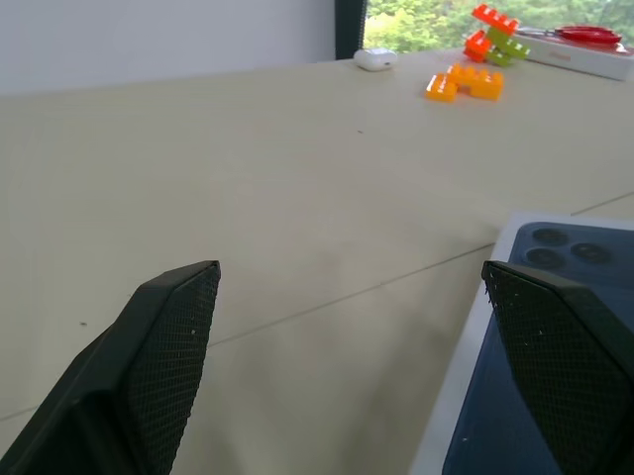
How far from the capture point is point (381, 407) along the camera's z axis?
0.146 meters

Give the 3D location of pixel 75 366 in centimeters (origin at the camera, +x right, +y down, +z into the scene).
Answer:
(-3.8, 2.0, 6.0)

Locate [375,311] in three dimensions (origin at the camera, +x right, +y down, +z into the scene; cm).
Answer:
(2.8, 3.3, 18.6)

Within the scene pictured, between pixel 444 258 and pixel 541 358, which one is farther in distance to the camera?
pixel 444 258

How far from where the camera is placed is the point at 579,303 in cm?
7.1

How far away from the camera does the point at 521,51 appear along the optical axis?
0.522 m

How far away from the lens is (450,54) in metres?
0.568

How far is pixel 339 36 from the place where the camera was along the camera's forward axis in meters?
0.742

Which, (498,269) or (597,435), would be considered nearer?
(597,435)

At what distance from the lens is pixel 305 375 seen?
157 millimetres

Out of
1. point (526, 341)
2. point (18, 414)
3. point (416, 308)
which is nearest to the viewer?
point (526, 341)

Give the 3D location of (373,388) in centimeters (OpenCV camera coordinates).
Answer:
(2.2, 5.8, 15.3)

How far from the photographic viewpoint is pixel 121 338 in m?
0.062

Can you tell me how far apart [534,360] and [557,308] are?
14 mm

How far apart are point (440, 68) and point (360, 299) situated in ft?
1.420

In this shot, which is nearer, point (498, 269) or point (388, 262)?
point (498, 269)

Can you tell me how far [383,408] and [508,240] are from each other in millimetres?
122

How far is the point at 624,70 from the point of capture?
1.663 ft

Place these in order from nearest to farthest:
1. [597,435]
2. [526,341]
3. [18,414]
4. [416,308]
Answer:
[597,435] < [526,341] < [18,414] < [416,308]

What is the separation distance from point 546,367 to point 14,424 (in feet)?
0.565

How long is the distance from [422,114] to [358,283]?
0.821 ft

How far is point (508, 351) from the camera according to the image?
0.090 meters

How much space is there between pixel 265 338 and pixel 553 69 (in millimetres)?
582
